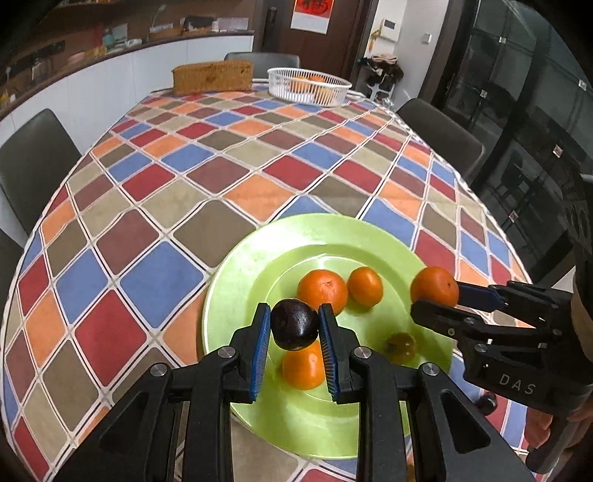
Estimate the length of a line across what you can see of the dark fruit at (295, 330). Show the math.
Actual size ≈ 2.8 cm
Opposite edges: (295, 298), (295, 351)
Size in pixels = 351 − 298 = 53 px
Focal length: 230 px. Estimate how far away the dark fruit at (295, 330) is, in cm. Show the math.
Distance = focal length × actual size / size in pixels = 230 × 2.8 / 53 = 12.2 cm
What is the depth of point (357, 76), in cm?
160.5
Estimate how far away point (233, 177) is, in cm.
28.4
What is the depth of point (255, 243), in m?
0.200
